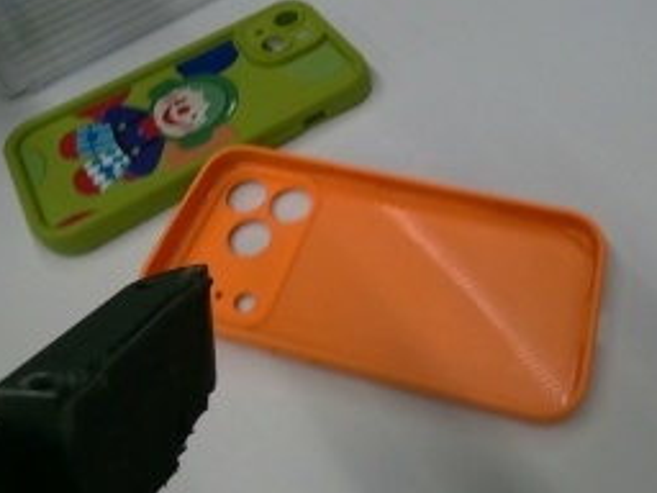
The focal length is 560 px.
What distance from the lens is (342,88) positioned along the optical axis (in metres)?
0.24

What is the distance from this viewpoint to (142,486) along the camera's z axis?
0.07 m

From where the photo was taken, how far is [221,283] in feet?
0.69

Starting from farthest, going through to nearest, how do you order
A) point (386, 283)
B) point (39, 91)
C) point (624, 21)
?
point (39, 91) > point (624, 21) > point (386, 283)

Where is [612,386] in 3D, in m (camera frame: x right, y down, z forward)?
(0.087, 0.043, 0.162)

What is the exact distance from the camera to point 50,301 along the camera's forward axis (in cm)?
22.8

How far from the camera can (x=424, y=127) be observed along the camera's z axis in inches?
9.19

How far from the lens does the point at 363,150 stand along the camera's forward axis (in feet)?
0.77

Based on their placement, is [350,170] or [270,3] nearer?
[350,170]

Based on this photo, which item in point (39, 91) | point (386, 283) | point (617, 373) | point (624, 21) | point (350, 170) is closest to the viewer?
point (617, 373)

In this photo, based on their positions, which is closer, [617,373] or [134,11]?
[617,373]

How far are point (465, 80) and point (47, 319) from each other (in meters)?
0.20

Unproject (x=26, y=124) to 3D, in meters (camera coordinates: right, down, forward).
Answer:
(-0.132, -0.054, 0.266)

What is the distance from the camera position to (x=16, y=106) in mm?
296

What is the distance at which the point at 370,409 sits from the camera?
0.580 feet

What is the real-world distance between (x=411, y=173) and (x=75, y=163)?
0.460 feet

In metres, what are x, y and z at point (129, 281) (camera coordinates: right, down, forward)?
(-0.074, 0.013, 0.225)

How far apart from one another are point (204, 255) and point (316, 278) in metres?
0.05

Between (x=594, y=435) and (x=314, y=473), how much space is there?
8.5 cm

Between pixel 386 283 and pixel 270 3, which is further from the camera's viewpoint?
pixel 270 3

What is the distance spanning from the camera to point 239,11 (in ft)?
0.99

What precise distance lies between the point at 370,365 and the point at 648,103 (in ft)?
0.52

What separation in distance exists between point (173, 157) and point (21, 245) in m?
0.07
